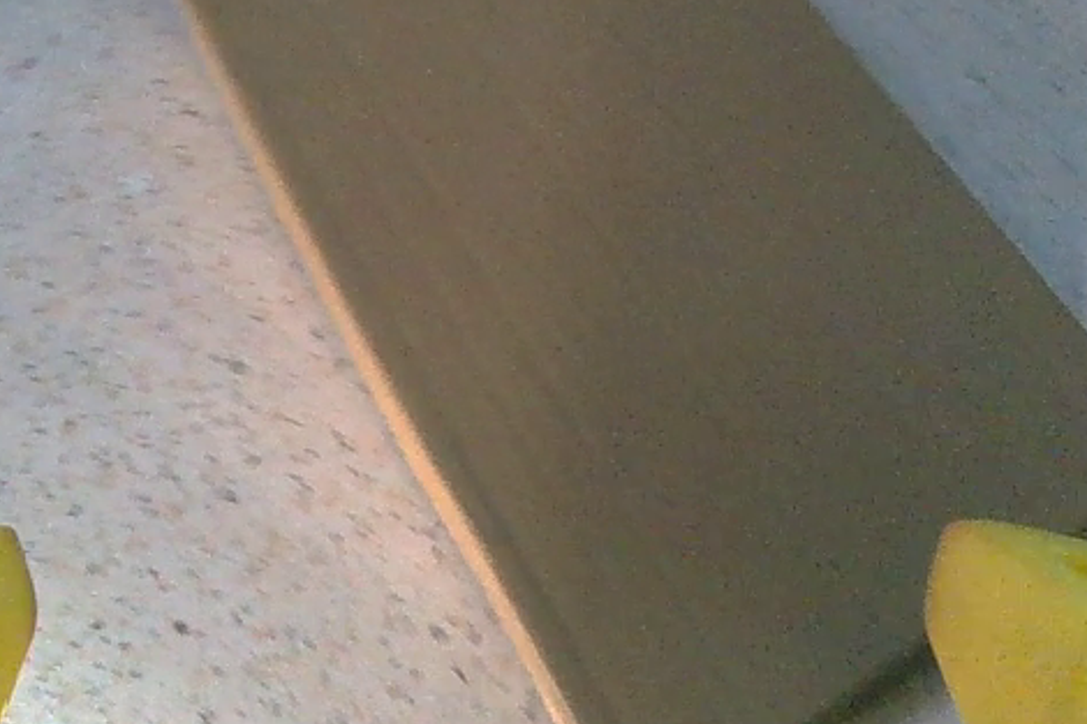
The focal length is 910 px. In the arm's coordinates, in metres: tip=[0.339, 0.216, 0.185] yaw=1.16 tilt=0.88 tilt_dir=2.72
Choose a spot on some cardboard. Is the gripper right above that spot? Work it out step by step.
Cardboard: at (699, 343)
Spot straight below the gripper: (462, 616)
Gap right in the picture ≈ 0.058 m
Gap up in the picture ≈ 0.061 m
Picture right, in the arm's axes = (cos(yaw), sin(yaw)) = (cos(1.16), sin(1.16)) = (0.399, 0.917)
Picture up, in the arm's axes = (-sin(yaw), cos(yaw)) = (-0.917, 0.399)
Move = gap right × picture right + gap up × picture up = 0.058 × (0.399, 0.917) + 0.061 × (-0.917, 0.399) = (-0.033, 0.078) m
New position = tip + move = (0.339, 0.216) + (-0.033, 0.078) = (0.306, 0.294) m
Length of the move = √((-0.033)² + 0.078²) = 0.085 m
Lined up (within 0.02 m)? 0.085 ≥ 0.02, so no
